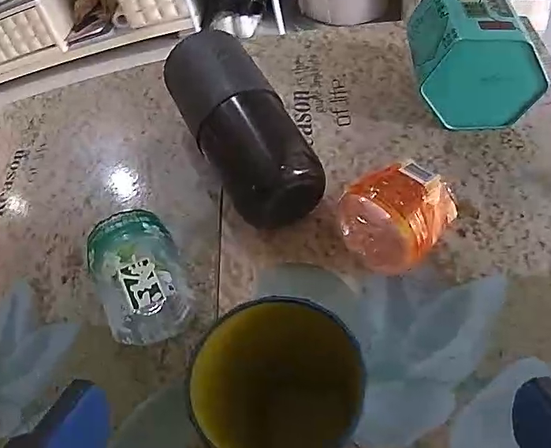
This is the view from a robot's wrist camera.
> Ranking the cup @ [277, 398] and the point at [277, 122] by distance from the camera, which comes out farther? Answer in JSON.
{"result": "point at [277, 122]"}
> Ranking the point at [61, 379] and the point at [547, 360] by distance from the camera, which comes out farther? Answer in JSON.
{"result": "point at [61, 379]"}
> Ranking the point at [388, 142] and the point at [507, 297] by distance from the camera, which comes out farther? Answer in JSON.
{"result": "point at [388, 142]"}
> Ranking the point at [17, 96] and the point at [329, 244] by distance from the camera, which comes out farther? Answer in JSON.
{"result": "point at [17, 96]"}
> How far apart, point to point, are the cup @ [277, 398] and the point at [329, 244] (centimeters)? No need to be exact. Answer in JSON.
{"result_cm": 12}
